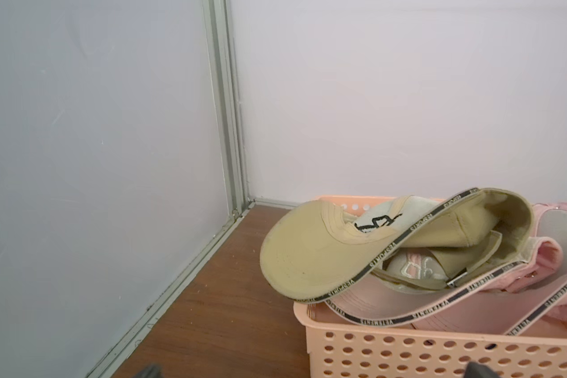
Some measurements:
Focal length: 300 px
How big is the gap between the gripper tips and the tan baseball cap at (310, 252)?
(A) 28 centimetres
(B) 12 centimetres
(C) 18 centimetres
C
